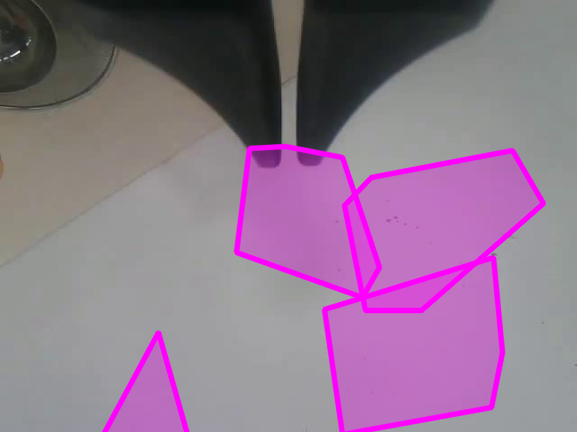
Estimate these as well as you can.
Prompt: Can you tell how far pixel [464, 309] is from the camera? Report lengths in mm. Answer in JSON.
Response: {"value_mm": 477}

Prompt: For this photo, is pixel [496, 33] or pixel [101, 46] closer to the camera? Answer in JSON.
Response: {"value": "pixel [101, 46]"}

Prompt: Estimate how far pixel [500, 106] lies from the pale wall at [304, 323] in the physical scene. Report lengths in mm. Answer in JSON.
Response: {"value_mm": 373}

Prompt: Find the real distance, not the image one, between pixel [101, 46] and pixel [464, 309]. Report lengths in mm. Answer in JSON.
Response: {"value_mm": 510}

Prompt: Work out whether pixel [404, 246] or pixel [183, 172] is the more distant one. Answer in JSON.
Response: {"value": "pixel [183, 172]"}

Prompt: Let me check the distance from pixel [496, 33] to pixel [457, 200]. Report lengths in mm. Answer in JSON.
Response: {"value_mm": 265}

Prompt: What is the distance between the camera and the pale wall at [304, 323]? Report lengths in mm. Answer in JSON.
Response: {"value_mm": 544}

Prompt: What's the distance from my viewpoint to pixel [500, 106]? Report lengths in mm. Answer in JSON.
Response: {"value_mm": 575}

